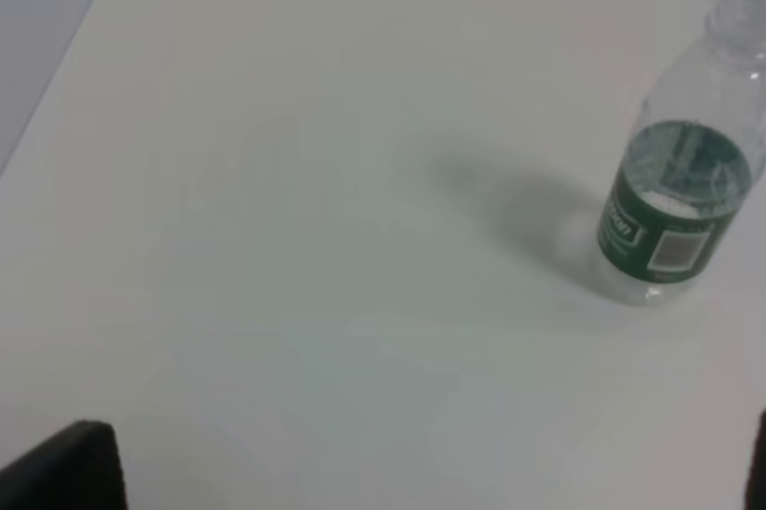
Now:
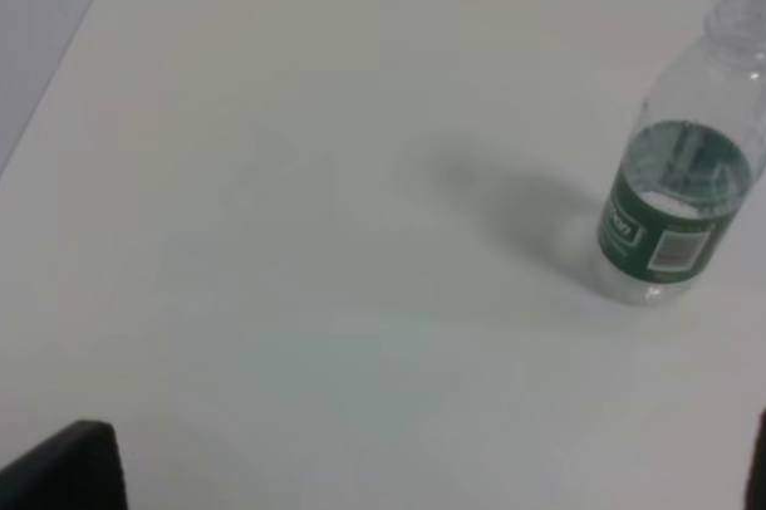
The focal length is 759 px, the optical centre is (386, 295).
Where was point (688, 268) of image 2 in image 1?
[688, 268]
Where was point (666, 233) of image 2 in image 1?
[666, 233]
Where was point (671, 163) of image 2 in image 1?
[671, 163]
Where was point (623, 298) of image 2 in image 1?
[623, 298]
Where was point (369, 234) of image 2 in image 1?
[369, 234]
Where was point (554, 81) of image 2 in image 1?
[554, 81]
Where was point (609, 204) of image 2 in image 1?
[609, 204]
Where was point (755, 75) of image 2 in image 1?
[755, 75]
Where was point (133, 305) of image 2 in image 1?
[132, 305]
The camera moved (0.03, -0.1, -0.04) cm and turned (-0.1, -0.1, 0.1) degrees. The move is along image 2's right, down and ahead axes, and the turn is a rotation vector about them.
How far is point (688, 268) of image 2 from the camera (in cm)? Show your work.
Same point in image 1: (688, 268)
Lens distortion: small
With the camera's turn undone = (688, 268) rotated by (0.1, 0.1, -0.1) degrees = (690, 266)
Parallax in x = 690 − 688 = 2 px, too small to triangulate
Depth by eye ≈ 40.2 cm
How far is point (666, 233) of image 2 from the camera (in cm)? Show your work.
Same point in image 1: (666, 233)
Lens distortion: small
With the camera's turn undone = (666, 233) rotated by (0.1, 0.1, -0.1) degrees = (667, 231)
Parallax in y = 231 − 233 = -2 px, too small to triangulate
Depth by eye ≈ 37.8 cm
